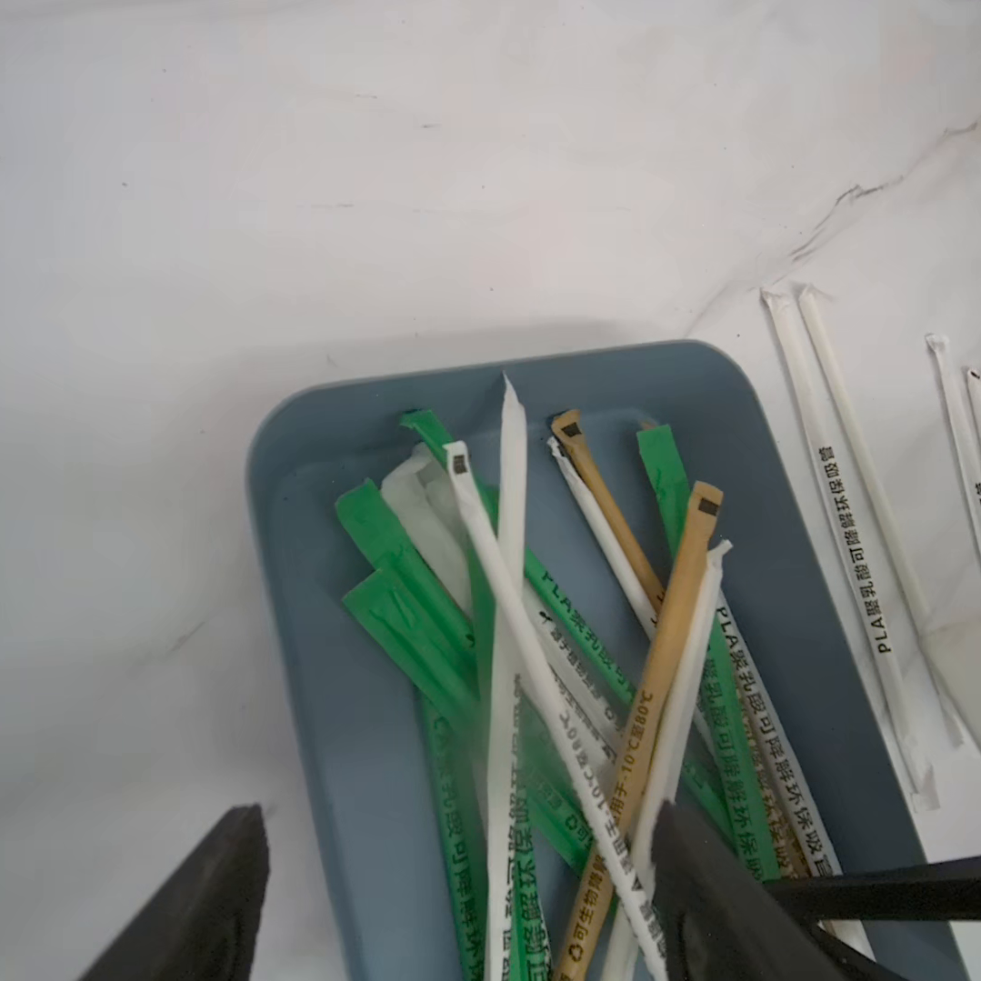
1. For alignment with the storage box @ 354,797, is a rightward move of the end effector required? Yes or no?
no
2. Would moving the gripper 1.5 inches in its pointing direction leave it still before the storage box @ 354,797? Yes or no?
yes
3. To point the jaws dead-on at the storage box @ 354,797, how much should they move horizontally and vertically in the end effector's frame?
1.3 inches to the left; 2.6 inches down
